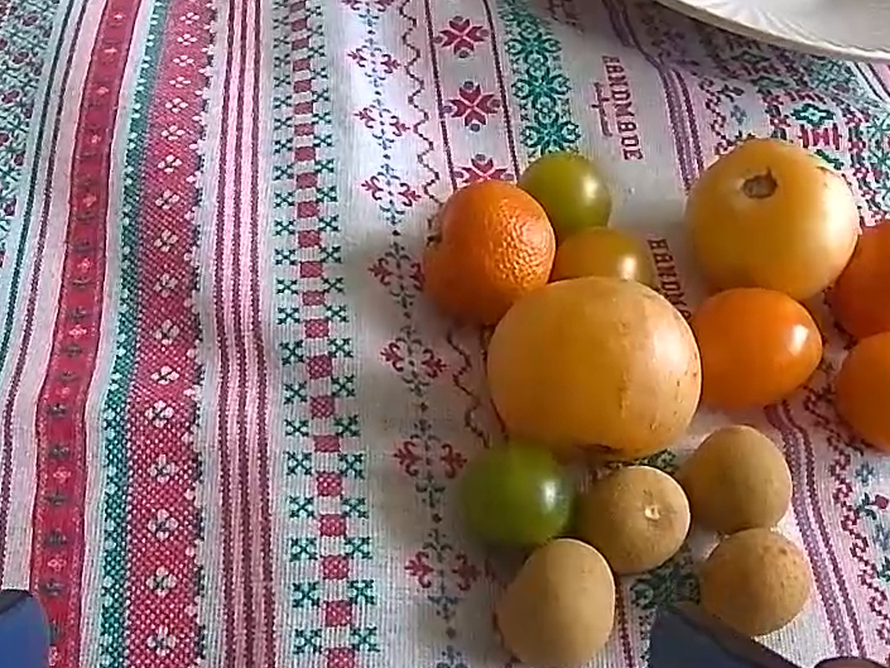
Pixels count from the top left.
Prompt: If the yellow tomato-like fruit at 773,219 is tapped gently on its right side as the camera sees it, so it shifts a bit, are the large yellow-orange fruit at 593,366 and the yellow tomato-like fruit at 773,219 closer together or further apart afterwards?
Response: closer together

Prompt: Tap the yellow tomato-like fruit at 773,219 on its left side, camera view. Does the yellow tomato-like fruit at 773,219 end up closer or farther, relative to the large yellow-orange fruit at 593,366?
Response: farther

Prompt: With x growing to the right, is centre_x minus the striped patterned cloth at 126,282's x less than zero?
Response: no

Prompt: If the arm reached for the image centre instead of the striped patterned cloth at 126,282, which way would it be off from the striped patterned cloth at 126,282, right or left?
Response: right

